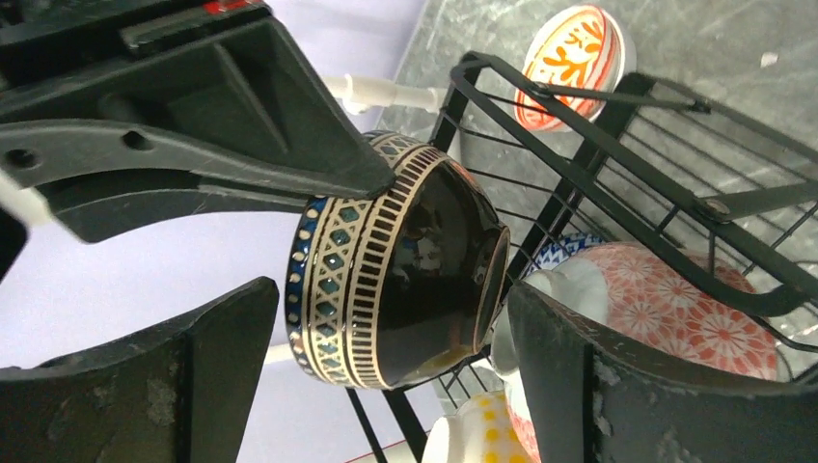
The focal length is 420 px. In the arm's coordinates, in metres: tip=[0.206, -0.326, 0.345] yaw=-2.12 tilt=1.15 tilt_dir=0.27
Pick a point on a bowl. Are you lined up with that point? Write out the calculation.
Bowl: pixel (398, 258)
Where the gripper would land if lowered vertically: (390, 283)
Offset right in the picture ~ 0.013 m
Offset up in the picture ~ 0.013 m
Picture right, in the arm's axes = (cos(yaw), sin(yaw)) = (cos(-2.12), sin(-2.12)) = (-0.522, -0.853)
Picture up, in the arm's axes = (-sin(yaw), cos(yaw)) = (0.853, -0.522)
Move = offset right * picture right + offset up * picture up = 0.013 * (-0.522, -0.853) + 0.013 * (0.853, -0.522) = (0.004, -0.018) m
New position = tip + move = (0.206, -0.326) + (0.004, -0.018) = (0.210, -0.344) m
Distance to move = sqrt(0.004**2 + (-0.018)**2) = 0.018 m
Lined up (within 0.02 m)? 0.018 < 0.02, so yes
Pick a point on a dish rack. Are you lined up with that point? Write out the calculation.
Dish rack: pixel (711, 202)
Where the gripper would land if lowered vertically: (390, 283)
Offset right in the picture ~ 0.058 m
Offset up in the picture ~ 0.030 m
Picture right, in the arm's axes = (cos(yaw), sin(yaw)) = (cos(-2.12), sin(-2.12)) = (-0.522, -0.853)
Picture up, in the arm's axes = (-sin(yaw), cos(yaw)) = (0.853, -0.522)
Move = offset right * picture right + offset up * picture up = 0.058 * (-0.522, -0.853) + 0.030 * (0.853, -0.522) = (-0.005, -0.065) m
New position = tip + move = (0.206, -0.326) + (-0.005, -0.065) = (0.201, -0.391) m
Distance to move = sqrt((-0.005)**2 + (-0.065)**2) = 0.065 m
Lined up (within 0.02 m)? 0.065 >= 0.02, so no
